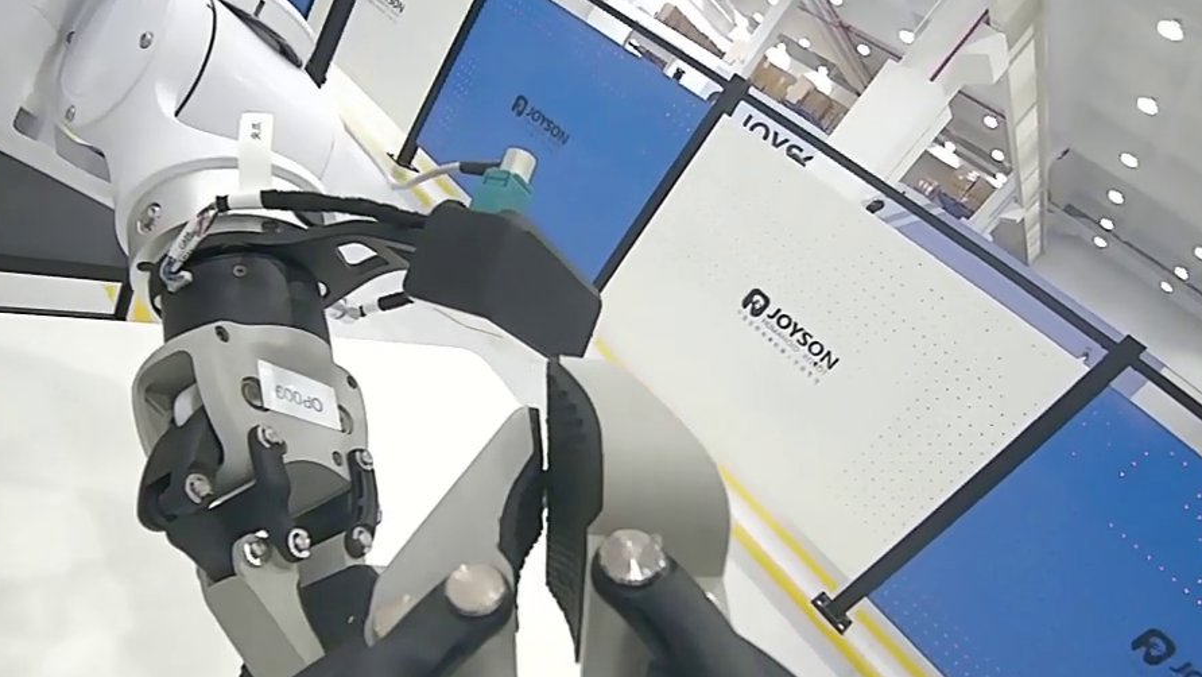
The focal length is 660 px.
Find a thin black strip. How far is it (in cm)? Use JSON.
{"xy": [1124, 354], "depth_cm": 143.6}
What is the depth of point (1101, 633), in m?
1.483
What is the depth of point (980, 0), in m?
4.244
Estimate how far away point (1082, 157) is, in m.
5.672
